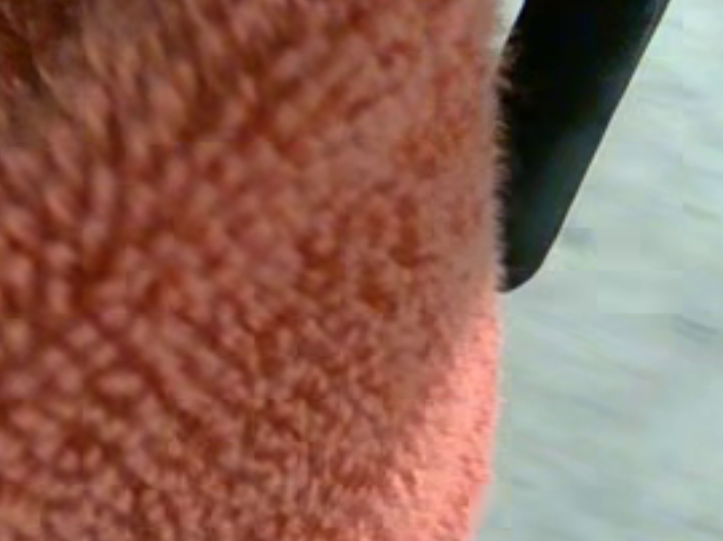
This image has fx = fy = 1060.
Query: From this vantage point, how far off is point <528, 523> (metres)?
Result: roughly 0.513 m
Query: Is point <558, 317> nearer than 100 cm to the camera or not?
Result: yes
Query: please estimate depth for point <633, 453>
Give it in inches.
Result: roughly 21.0 in
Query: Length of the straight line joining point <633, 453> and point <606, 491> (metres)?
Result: roughly 0.023 m
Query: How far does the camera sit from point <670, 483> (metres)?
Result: roughly 0.532 m
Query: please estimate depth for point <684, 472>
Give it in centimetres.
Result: roughly 53.5 cm
